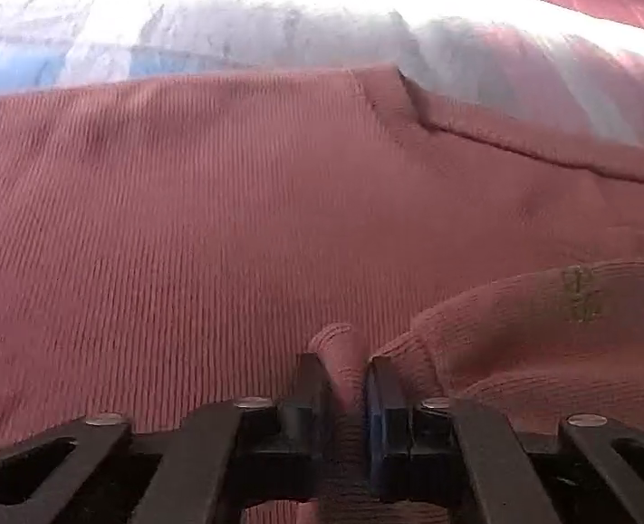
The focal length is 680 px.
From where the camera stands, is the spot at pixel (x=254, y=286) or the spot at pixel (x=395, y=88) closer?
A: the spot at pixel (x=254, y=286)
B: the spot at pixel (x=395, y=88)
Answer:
A
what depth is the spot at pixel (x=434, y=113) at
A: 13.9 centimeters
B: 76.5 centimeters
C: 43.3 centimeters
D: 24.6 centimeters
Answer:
D
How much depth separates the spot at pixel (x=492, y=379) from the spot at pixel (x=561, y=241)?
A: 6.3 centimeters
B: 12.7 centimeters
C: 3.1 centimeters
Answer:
A
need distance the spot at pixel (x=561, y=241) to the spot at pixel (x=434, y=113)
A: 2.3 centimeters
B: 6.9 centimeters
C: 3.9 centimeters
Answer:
B
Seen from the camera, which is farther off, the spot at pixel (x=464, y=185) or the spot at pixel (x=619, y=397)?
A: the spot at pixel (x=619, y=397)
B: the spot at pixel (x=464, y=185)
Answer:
B
